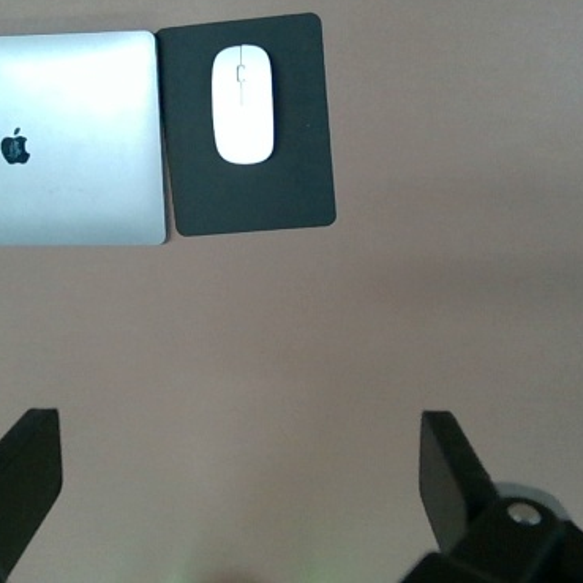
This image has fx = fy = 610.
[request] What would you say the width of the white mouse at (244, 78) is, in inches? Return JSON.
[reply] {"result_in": 2.3}
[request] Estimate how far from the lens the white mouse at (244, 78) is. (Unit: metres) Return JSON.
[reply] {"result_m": 0.583}
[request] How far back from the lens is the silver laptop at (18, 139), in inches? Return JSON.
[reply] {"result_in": 24.2}
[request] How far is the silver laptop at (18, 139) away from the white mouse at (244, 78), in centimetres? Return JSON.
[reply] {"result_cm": 23.8}
